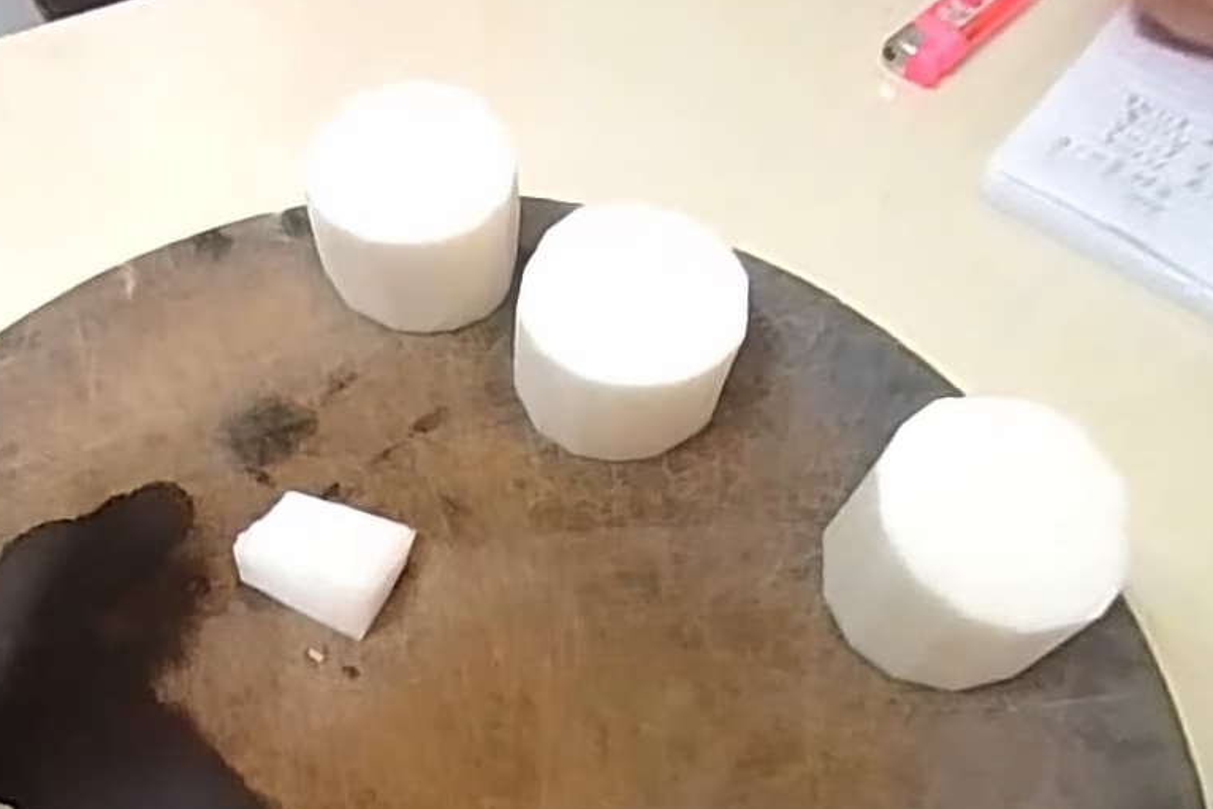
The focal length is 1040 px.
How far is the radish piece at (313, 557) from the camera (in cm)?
23.5
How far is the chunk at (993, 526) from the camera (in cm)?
21.9
